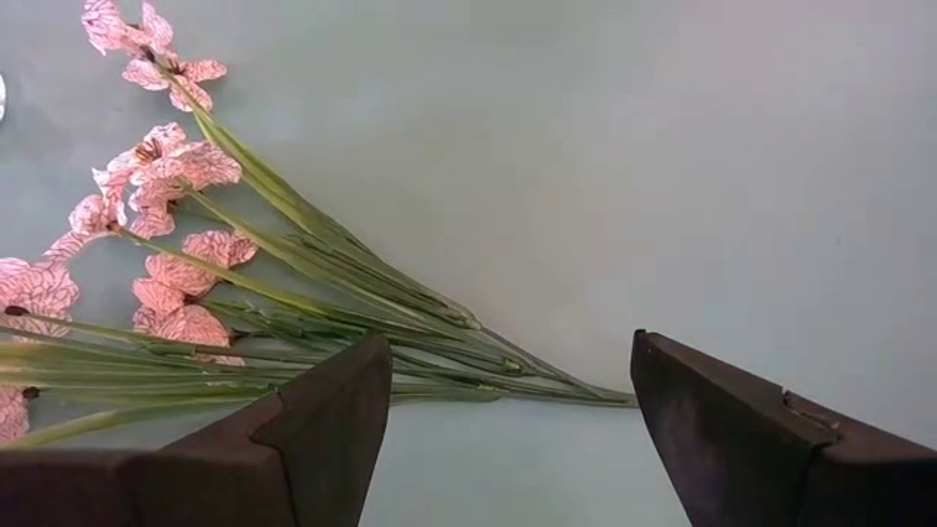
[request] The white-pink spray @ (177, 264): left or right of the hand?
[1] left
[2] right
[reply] [1]
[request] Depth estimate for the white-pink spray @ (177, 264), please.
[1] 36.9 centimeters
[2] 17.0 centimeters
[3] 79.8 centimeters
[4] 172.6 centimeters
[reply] [2]
